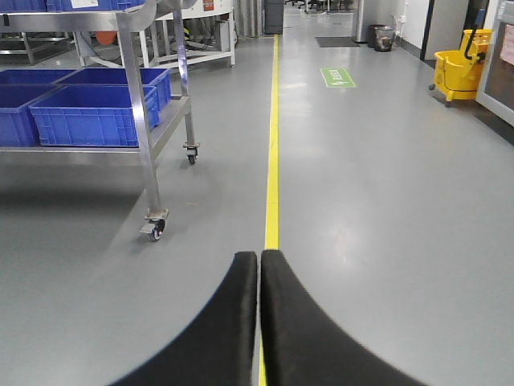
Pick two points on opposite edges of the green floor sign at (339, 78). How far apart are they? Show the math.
True span: about 26.8 cm
Opposite edges: (324, 78), (351, 78)
Apparent span = 351 - 324 = 27 px
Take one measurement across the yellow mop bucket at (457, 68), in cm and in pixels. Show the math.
True span: about 52.6 cm
Opposite edges: (449, 102), (467, 30)
Apparent span = sqrt((467 - 449)^2 + (102 - 30)^2) = 74 px
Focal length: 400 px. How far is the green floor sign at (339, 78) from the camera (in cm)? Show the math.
Distance = focal length * true span / apparent span = 400 * 26.8 / 27 = 397.0 cm
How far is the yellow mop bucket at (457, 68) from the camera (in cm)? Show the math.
Distance = focal length * true span / apparent span = 400 * 52.6 / 74 = 284.3 cm
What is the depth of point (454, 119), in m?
2.907
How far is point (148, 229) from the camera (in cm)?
164.1
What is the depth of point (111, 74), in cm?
207.7
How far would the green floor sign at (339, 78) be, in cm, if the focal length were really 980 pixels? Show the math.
Distance = focal length * true span / apparent span = 980 * 26.8 / 27 = 972.7 cm
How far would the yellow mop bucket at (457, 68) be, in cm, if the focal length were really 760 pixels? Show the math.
Distance = focal length * true span / apparent span = 760 * 52.6 / 74 = 540.2 cm
